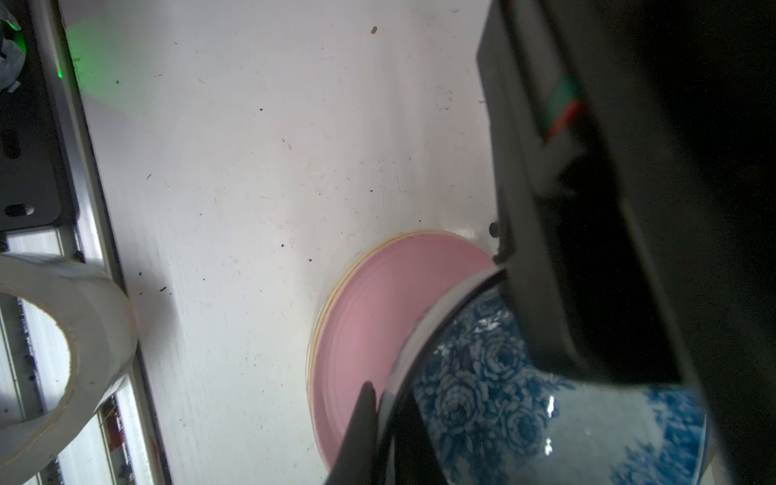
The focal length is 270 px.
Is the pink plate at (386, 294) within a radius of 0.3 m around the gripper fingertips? yes
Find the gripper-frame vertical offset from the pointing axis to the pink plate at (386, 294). down: 0.058 m
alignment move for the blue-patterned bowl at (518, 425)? right: 0.057 m; down: 0.030 m
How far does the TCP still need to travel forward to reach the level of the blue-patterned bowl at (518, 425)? 0.008 m
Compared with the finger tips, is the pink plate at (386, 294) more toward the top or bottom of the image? top
